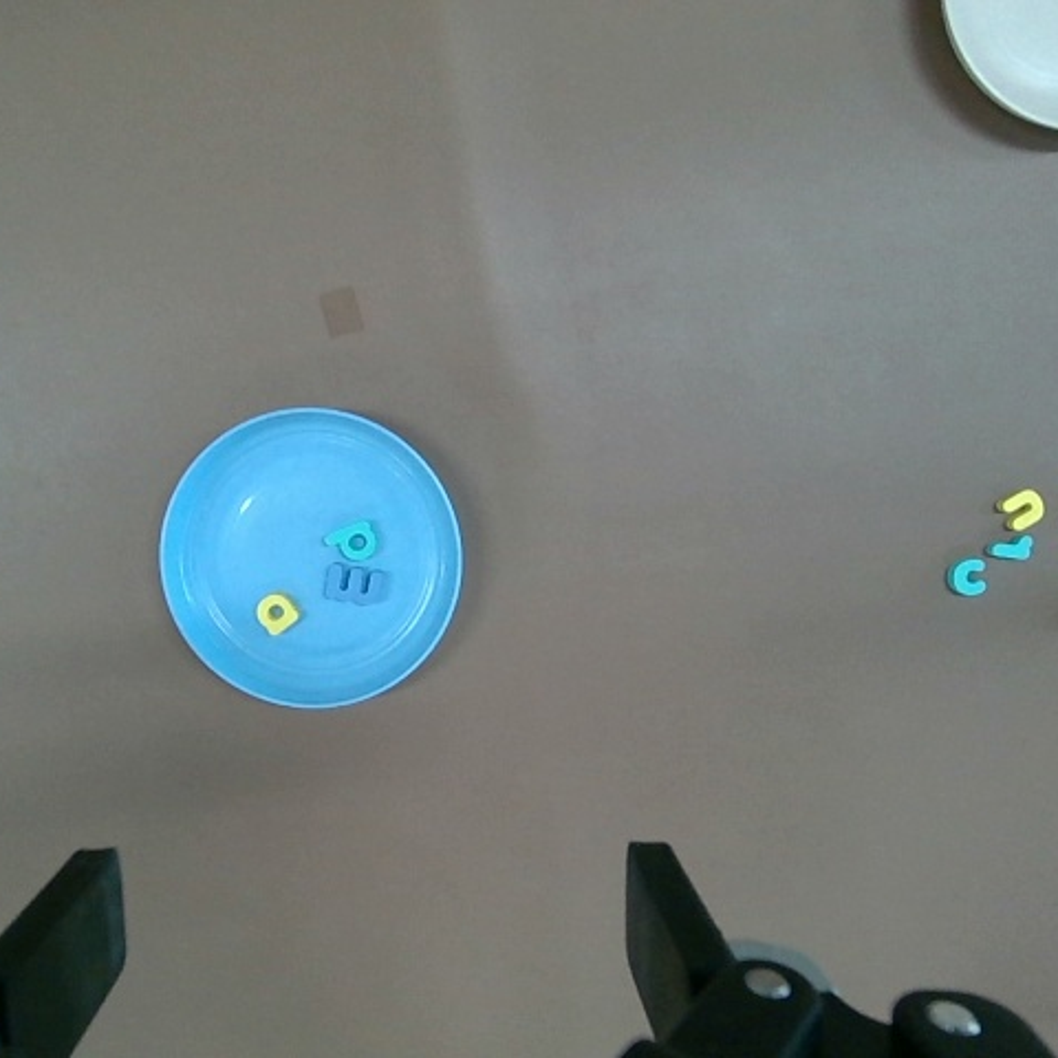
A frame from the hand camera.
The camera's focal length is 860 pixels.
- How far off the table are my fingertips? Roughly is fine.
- 42cm.
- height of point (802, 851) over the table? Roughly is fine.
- 0cm.
